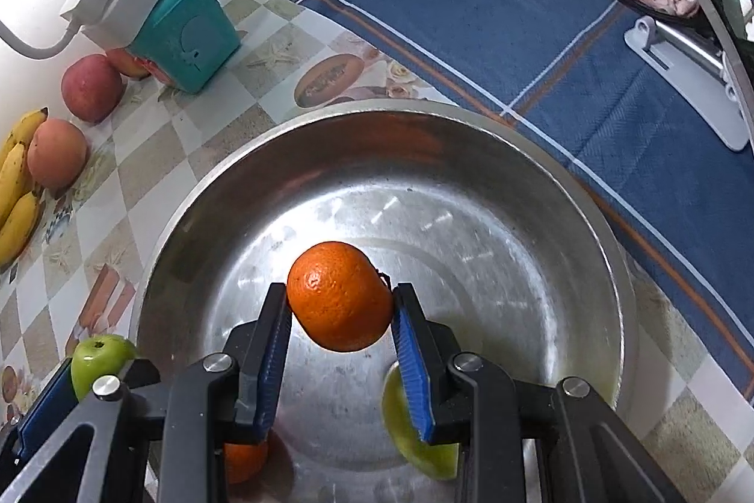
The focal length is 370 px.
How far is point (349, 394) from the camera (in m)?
0.152
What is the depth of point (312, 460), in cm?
14.2
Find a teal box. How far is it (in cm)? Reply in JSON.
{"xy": [186, 36], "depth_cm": 25.2}
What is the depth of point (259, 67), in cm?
27.5
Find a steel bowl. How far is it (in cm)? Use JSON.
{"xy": [454, 205], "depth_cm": 17.3}
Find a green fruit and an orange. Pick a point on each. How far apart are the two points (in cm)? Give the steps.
Green fruit: pixel (103, 354), depth ≈ 11.2 cm
Orange: pixel (340, 300), depth ≈ 10.0 cm
Gap across the image ≈ 9.6 cm
Depth gap = 11.2 - 10.0 = 1.2 cm
Distance = √(gap across the image² + depth gap²) = √(9.6² + 1.2²) = 9.7 cm
